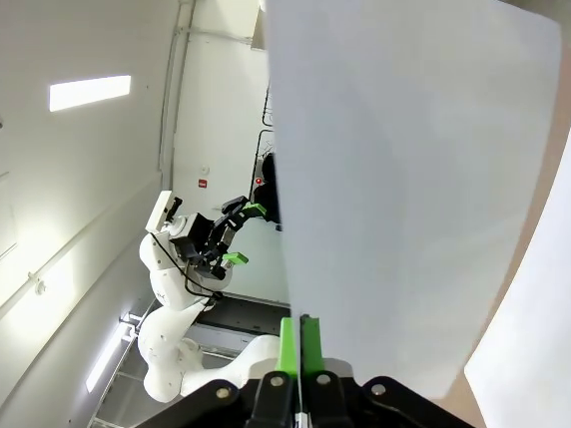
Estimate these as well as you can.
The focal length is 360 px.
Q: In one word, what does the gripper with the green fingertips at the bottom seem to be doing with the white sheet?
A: Gripping
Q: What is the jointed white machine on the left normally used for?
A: It is a robot arm, normally used for moving and handling objects.
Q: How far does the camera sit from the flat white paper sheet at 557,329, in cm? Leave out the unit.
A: 23
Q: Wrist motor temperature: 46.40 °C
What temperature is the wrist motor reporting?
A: The wrist motor is reporting 46.40 °C.
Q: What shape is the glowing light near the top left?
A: A long, thin rectangle
